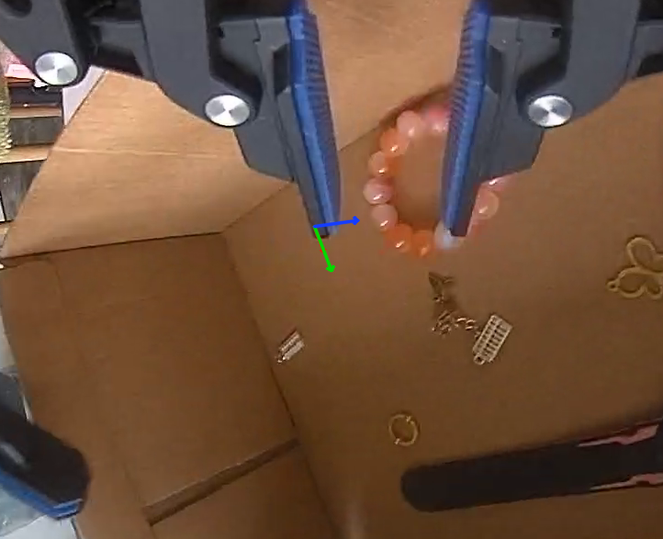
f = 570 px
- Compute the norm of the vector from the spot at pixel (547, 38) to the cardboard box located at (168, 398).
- 19.0 centimeters.
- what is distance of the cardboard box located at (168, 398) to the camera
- 21.3 centimeters.
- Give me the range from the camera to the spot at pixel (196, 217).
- 23.8 centimeters.
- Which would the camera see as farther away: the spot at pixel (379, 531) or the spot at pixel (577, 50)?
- The spot at pixel (379, 531).
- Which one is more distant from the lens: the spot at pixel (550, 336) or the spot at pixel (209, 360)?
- The spot at pixel (209, 360).
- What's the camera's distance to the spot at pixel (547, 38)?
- 6.8 centimeters.
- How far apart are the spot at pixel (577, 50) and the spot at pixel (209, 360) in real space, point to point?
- 19.9 centimeters.
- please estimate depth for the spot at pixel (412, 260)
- 21.0 centimeters.
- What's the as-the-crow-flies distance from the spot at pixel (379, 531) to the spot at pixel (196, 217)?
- 15.8 centimeters.
